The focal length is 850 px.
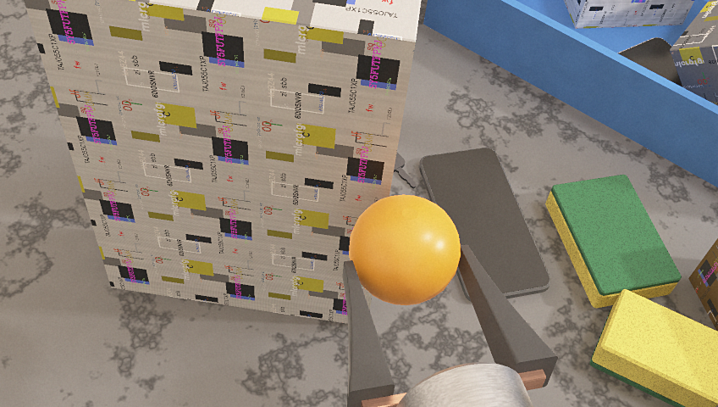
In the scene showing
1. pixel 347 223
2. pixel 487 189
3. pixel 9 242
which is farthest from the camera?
pixel 487 189

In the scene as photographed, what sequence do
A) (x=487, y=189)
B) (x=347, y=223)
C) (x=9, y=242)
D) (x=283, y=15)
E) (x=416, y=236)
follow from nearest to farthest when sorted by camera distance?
1. (x=283, y=15)
2. (x=416, y=236)
3. (x=347, y=223)
4. (x=9, y=242)
5. (x=487, y=189)

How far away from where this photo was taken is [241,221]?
1.881ft

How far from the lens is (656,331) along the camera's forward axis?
64.5 centimetres

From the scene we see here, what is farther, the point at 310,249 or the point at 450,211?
the point at 450,211

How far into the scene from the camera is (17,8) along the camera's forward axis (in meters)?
0.852

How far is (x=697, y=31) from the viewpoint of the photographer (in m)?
0.786

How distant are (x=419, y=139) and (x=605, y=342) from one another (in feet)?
0.844

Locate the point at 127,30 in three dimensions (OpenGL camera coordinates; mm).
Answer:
(-122, 91, -448)

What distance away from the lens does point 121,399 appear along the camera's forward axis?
61.5 cm

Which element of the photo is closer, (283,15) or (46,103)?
(283,15)

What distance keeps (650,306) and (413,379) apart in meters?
0.193

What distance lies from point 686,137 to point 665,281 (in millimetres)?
157

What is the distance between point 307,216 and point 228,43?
150 millimetres

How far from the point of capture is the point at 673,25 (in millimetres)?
907

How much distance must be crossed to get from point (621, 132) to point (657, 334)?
0.236 meters

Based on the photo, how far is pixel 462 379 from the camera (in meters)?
0.413

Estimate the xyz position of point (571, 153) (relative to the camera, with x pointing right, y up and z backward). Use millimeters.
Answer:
(199, 47, -792)

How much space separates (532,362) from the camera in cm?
45.0

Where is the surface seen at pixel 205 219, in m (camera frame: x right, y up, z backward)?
(-0.104, -0.011, -0.576)

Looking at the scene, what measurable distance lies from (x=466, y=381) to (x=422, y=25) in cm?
54.3

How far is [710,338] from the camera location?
64.5cm

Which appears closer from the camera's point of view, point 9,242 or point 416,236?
point 416,236
